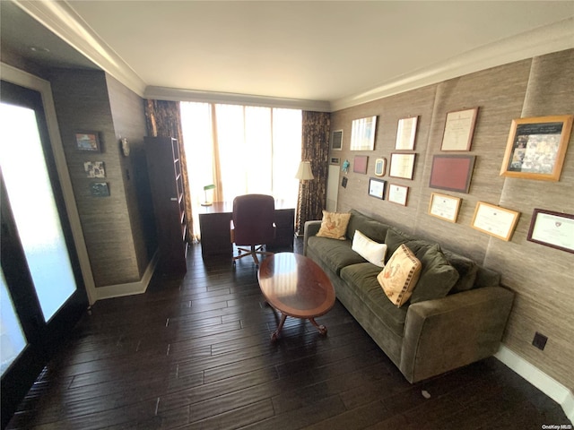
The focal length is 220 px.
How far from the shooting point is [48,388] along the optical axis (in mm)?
1559

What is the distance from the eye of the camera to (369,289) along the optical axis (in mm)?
1981

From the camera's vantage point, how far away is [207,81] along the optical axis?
2770mm

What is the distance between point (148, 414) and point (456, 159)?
3081mm

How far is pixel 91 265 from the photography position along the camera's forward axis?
93.8 inches

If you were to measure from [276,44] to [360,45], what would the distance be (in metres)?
0.65

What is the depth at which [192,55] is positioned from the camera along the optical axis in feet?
6.54

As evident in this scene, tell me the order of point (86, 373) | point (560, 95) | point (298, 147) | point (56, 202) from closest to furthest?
point (560, 95) → point (86, 373) → point (56, 202) → point (298, 147)

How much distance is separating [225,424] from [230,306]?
1098 millimetres

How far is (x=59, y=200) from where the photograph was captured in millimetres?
2023

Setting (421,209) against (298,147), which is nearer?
(421,209)

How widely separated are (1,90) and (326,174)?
3.98 m

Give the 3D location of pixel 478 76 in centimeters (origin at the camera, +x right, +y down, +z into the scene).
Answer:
(159, -115, 184)

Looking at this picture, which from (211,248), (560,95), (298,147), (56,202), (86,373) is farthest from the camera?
(298,147)

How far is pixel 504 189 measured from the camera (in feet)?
5.61

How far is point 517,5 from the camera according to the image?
1.23 m

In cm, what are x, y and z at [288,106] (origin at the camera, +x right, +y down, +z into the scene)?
(2, -185, 378)

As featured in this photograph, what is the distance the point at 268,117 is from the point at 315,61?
1.89 meters

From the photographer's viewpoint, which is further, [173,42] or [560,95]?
[173,42]

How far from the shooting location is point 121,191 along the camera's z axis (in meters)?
2.29

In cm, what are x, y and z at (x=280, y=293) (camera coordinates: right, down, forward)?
(-6, 69, 195)

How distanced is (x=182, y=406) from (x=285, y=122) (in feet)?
12.9
